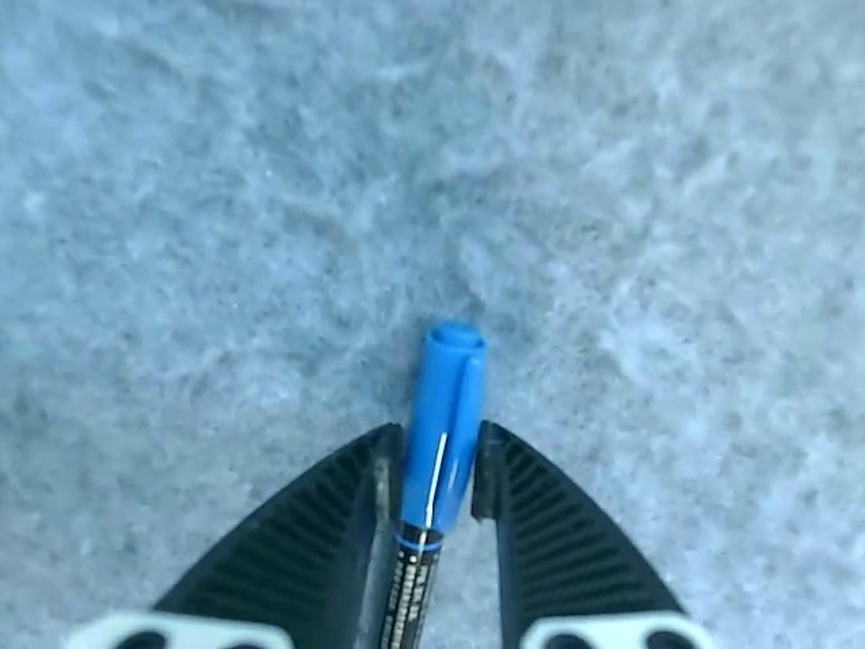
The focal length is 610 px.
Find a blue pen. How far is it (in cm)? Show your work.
Location: (442, 404)
Opposite edges: (403, 482), (464, 493)
Span in the image = sqrt((464 - 403)^2 + (493 - 482)^2) = 62 px
True span ≈ 1.2 cm
Depth = focal length * true span / span in the image = 610 * 1.2 / 62 = 11.8 cm
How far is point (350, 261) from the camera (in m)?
0.115
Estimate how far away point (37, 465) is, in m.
0.131
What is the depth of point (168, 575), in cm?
14.0
